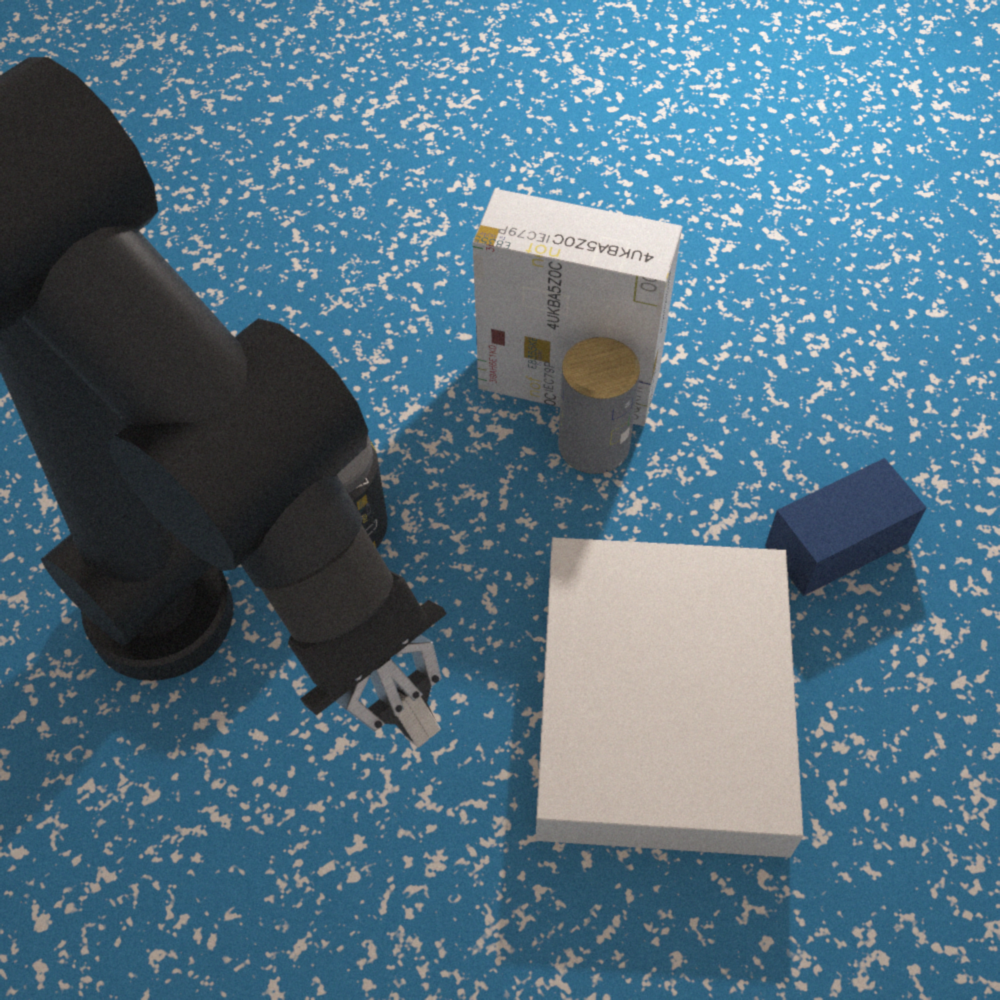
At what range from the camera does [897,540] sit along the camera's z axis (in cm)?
108.3

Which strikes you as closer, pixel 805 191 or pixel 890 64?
pixel 805 191

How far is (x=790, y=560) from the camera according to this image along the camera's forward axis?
1070 millimetres

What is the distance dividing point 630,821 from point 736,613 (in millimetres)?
195

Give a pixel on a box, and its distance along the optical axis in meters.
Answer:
(567, 292), 1.050 meters

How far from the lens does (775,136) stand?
1383 mm

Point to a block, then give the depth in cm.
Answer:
(845, 525), 104.5 cm

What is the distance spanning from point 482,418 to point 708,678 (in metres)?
0.346

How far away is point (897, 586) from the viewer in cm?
108.0

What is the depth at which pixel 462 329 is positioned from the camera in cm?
124.0

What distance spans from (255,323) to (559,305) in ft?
1.463

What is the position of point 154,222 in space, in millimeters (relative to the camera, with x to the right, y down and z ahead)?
(-365, -293, 1323)

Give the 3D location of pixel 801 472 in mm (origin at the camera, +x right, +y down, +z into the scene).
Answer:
(276, -25, 1145)

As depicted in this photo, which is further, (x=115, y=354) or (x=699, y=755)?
(x=699, y=755)

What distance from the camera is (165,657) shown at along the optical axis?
3.324 feet

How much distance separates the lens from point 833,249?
1.292 m

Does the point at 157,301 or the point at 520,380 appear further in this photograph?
the point at 520,380

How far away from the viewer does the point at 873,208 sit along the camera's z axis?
132.3 centimetres

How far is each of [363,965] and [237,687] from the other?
0.820 ft
